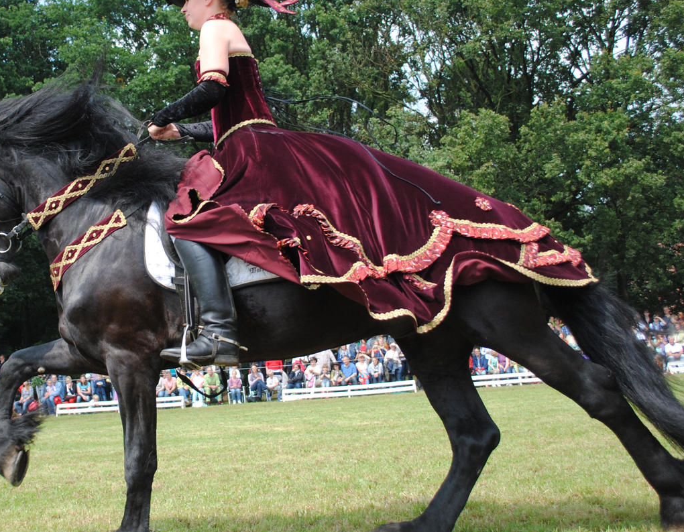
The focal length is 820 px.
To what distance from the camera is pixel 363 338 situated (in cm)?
560

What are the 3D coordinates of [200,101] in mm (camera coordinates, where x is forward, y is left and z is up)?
(5120, 889, 1032)

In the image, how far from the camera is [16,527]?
20.6ft

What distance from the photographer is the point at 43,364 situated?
5.67 metres

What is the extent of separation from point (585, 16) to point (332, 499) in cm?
3356

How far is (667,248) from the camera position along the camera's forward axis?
33412 mm

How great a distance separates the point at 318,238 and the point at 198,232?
0.74 metres

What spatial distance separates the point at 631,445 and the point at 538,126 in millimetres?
30154

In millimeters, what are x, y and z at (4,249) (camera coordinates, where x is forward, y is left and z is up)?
(5729, 2385, 116)

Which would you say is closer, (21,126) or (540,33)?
(21,126)

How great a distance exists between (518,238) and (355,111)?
26299 millimetres

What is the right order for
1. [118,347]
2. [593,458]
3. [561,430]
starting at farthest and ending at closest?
[561,430] > [593,458] > [118,347]

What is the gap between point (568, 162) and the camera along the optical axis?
33.4 metres

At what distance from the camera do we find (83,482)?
29.0 feet

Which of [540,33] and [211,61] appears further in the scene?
[540,33]

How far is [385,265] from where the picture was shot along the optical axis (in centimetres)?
512

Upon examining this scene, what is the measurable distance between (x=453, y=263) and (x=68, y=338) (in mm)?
2548

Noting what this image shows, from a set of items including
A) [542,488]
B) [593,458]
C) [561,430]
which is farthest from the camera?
[561,430]

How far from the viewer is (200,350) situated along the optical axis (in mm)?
4914

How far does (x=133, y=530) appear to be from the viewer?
5.05 metres

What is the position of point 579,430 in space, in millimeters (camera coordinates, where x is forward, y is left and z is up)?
(11534, -3290, -2287)

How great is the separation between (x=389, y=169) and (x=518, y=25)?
3308 cm

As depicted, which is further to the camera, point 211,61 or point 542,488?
point 542,488
